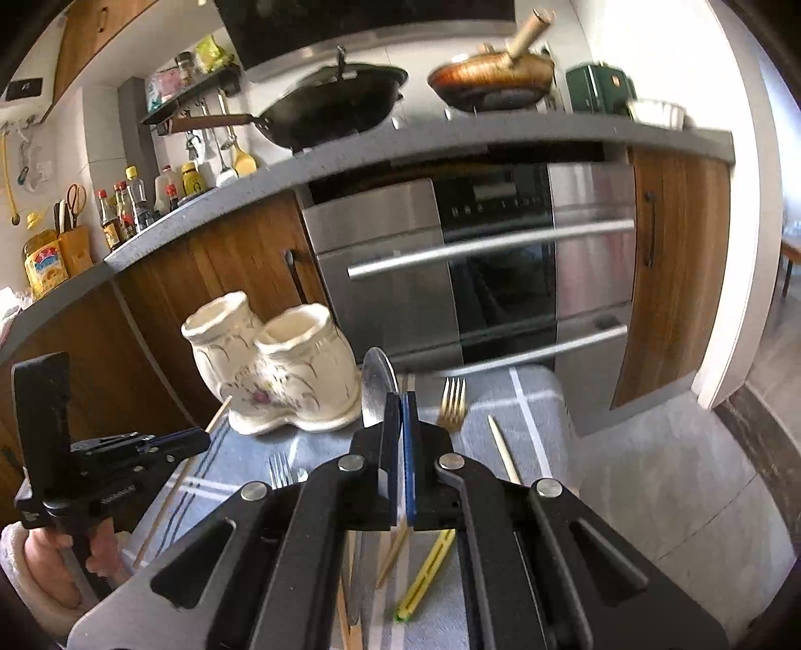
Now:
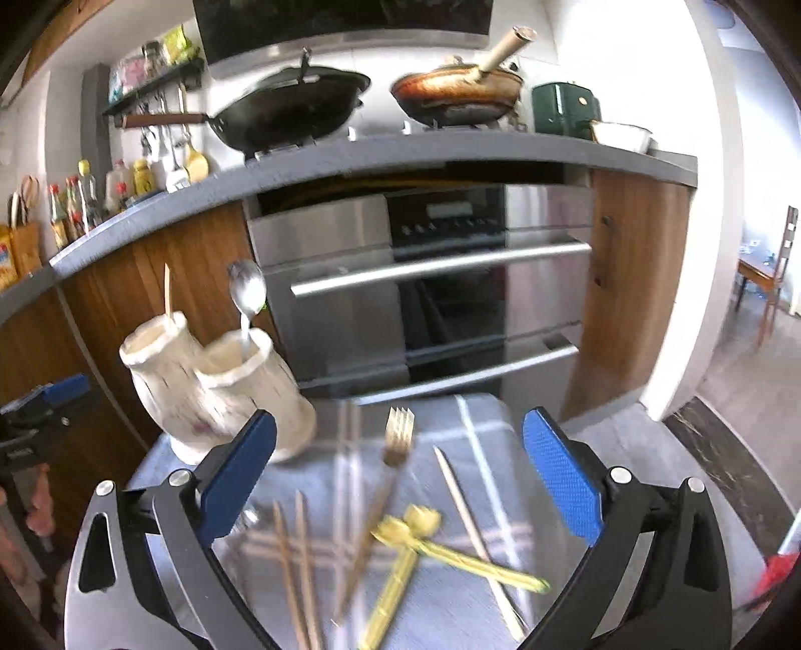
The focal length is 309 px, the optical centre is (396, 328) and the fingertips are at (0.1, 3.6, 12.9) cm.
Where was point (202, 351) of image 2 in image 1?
[262, 325]
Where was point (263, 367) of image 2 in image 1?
[321, 335]
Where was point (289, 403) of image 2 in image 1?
[345, 371]
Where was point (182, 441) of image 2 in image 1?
[240, 414]
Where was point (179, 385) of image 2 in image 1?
[240, 356]
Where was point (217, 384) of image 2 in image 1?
[277, 350]
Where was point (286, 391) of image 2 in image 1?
[343, 358]
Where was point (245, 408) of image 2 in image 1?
[304, 375]
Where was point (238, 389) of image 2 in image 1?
[297, 356]
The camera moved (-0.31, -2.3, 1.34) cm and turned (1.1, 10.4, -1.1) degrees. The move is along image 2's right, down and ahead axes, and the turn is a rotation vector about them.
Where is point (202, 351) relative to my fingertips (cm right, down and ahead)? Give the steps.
Same point in image 1: (262, 325)
Lens distortion: too large to triangulate
Depth ≈ 25.6 cm
Right of the camera ≈ -18.8 cm
Down from the camera ≈ 2.3 cm
Offset = (right, down, depth) − fingertips = (-18.8, 2.3, 25.6) − (0.1, 3.6, 12.9) = (-18.9, -1.3, 12.7) cm
Would closing now pinch that exact spot? no
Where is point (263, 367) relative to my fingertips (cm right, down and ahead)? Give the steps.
Same point in image 1: (321, 335)
Lens distortion: too large to triangulate
Depth ≈ 23.9 cm
Right of the camera ≈ -11.1 cm
Down from the camera ≈ 3.3 cm
Offset = (right, down, depth) − fingertips = (-11.1, 3.3, 23.9) − (0.1, 3.6, 12.9) = (-11.2, -0.3, 11.0) cm
Would closing now pinch that exact spot? no
